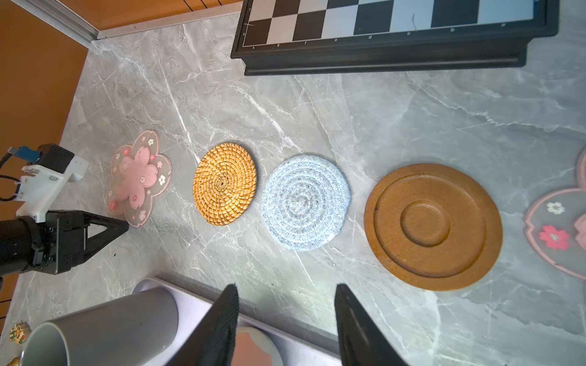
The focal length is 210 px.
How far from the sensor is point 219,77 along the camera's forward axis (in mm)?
332

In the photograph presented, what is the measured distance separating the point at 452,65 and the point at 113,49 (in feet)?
2.063

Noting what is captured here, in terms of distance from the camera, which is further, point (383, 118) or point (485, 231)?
point (383, 118)

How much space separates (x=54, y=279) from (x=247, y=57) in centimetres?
52.6

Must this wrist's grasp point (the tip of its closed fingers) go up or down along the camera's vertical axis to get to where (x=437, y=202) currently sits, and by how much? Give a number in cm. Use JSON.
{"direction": "up", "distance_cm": 2.8}

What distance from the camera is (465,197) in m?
0.185

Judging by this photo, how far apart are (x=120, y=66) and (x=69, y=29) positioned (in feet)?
0.735

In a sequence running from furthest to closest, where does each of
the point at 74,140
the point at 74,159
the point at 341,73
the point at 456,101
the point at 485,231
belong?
the point at 74,140 > the point at 74,159 > the point at 341,73 > the point at 456,101 > the point at 485,231

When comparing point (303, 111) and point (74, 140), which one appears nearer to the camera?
point (303, 111)

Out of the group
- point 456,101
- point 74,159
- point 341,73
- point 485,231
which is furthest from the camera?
point 74,159

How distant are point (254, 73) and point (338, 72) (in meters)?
0.124

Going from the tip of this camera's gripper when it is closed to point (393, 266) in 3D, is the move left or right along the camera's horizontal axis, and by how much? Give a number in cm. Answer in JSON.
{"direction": "right", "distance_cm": 10.3}

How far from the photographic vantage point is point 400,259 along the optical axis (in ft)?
0.642

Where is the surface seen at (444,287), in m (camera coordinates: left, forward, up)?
(-0.139, 0.179, -0.090)

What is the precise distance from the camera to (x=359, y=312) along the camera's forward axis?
73 millimetres

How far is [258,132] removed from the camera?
0.943 feet

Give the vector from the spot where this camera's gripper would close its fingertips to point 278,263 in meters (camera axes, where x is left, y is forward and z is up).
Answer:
(0.008, 0.151, -0.046)

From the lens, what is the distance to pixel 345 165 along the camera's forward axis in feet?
0.781

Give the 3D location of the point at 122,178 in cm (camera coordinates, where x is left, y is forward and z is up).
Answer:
(29.4, 36.9, -0.2)

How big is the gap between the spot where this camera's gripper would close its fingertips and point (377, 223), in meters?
0.147

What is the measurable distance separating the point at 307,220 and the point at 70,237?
287 mm

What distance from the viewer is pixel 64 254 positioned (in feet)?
0.795

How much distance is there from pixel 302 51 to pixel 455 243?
0.243m

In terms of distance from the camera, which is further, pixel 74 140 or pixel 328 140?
pixel 74 140

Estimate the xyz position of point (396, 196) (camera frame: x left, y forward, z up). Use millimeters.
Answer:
(-111, 206, -18)

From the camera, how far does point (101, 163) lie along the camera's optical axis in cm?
40.1

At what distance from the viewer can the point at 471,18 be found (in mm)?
185
